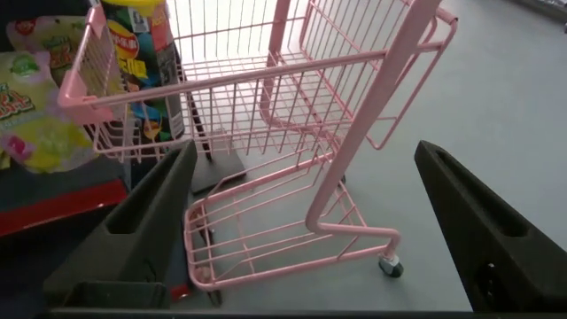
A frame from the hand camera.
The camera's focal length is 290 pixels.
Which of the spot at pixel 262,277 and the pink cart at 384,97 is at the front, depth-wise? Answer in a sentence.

I'd say the pink cart at 384,97.

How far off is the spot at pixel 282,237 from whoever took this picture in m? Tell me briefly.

Maybe 1.017 m.

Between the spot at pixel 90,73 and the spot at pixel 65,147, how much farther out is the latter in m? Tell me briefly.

Roughly 0.082 m.

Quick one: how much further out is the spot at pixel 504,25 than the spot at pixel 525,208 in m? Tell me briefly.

By about 0.895 m.

